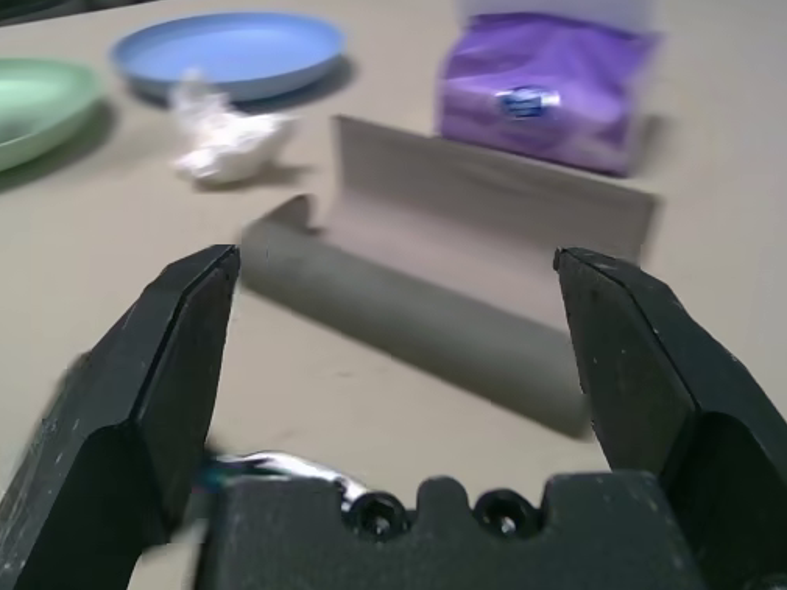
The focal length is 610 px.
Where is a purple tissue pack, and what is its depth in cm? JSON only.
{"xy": [547, 67], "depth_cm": 34.7}
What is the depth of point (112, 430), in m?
0.073
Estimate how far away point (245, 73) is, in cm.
48.2
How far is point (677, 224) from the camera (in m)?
0.302
